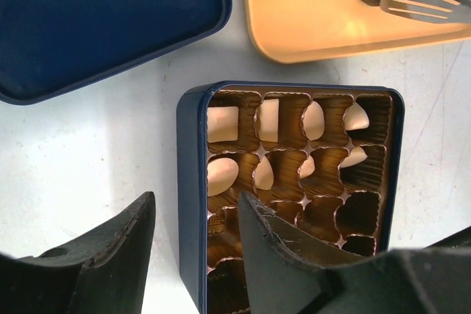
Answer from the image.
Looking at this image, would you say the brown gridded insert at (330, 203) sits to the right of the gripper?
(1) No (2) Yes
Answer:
(2) Yes
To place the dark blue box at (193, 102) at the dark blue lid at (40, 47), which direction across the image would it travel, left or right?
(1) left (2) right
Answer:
(1) left
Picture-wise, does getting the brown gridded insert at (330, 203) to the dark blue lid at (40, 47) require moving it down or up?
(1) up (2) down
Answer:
(1) up
